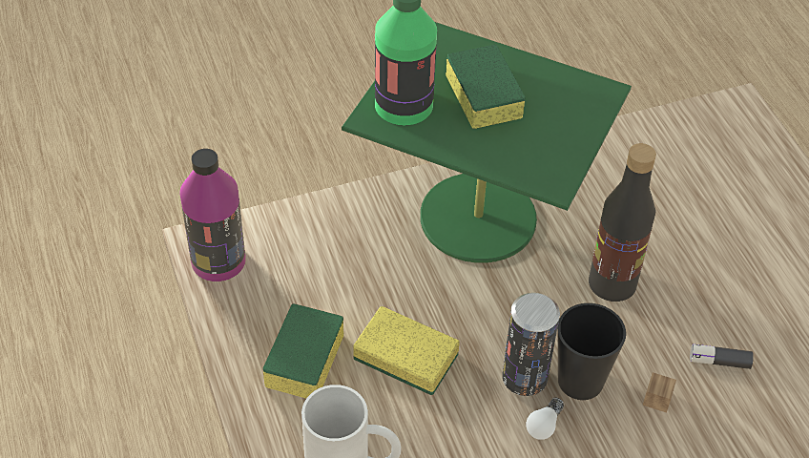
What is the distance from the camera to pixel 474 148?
149.1 cm

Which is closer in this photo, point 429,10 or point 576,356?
point 576,356

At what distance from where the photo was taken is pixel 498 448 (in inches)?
57.92

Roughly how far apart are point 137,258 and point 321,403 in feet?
3.84

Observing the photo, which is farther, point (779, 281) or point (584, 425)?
point (779, 281)

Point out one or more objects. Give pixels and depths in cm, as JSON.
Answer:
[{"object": "bottle", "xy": [404, 63], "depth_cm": 144.0}, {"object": "block", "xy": [659, 392], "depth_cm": 149.1}]

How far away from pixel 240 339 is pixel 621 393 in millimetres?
450

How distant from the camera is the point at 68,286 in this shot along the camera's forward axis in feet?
8.00

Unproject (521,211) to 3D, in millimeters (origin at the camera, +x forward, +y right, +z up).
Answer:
(1690, 150, 23)

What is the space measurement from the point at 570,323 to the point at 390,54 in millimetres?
364

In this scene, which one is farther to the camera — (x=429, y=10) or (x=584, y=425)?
(x=429, y=10)

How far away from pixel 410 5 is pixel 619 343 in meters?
0.44

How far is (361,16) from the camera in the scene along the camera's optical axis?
116.06 inches

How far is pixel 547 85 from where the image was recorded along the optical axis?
1561 millimetres

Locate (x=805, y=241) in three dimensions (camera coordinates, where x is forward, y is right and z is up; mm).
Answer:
(1678, 511, -16)

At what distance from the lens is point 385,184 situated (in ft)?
5.66

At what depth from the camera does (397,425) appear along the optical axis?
1488mm

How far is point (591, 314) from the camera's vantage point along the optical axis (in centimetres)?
148.9
